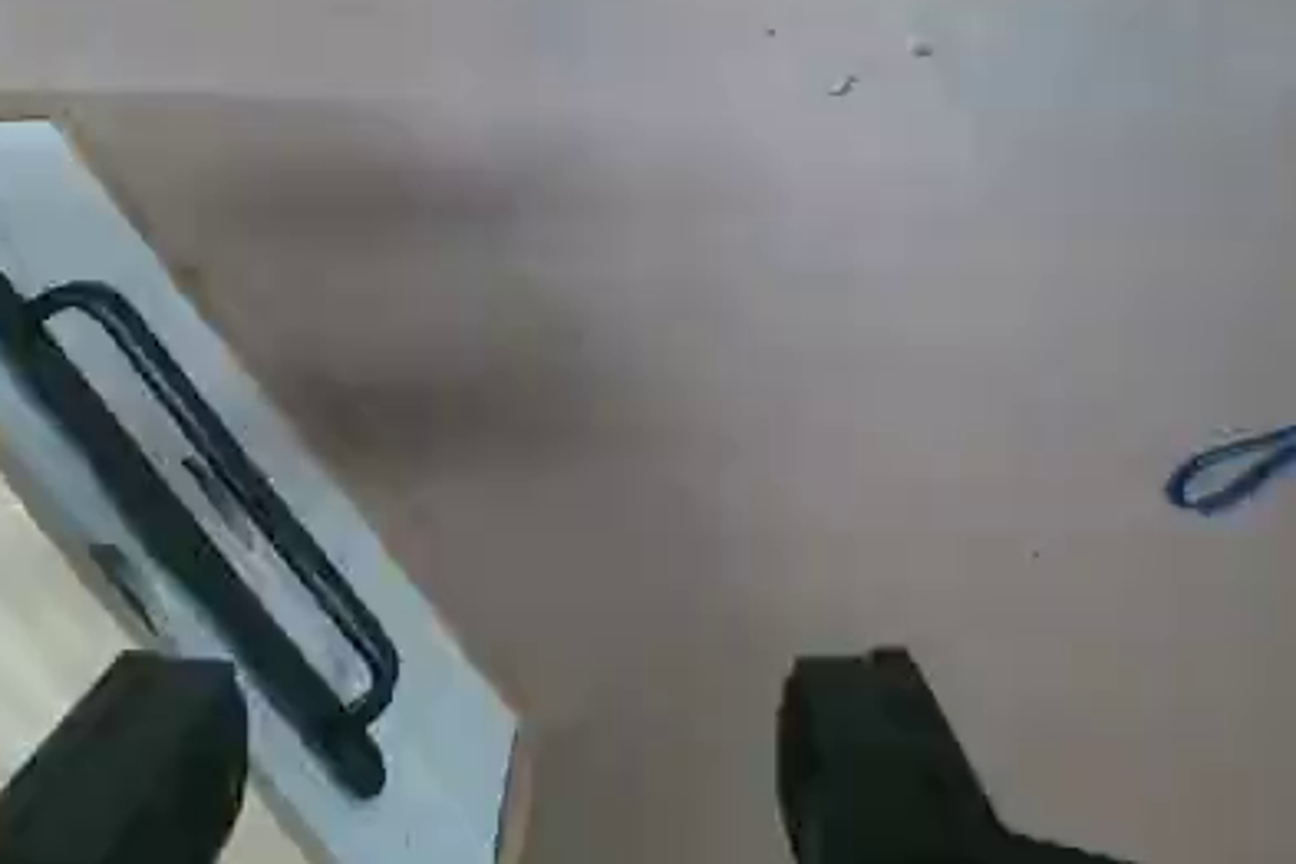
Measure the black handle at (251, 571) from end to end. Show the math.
Real span ≈ 16.8 cm
Opposite edges: (36, 295), (371, 724)
Span in the image = √((371 − 36)² + (724 − 295)²) = 544 px
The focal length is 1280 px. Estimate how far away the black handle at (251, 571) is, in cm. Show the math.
Depth = focal length × real span / span in the image = 1280 × 16.8 / 544 = 39.5 cm
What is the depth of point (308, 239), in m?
0.538
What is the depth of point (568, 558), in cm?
55.7
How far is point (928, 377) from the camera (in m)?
0.543
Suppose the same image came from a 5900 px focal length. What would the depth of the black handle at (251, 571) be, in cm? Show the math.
Depth = focal length × real span / span in the image = 5900 × 16.8 / 544 = 182.2 cm
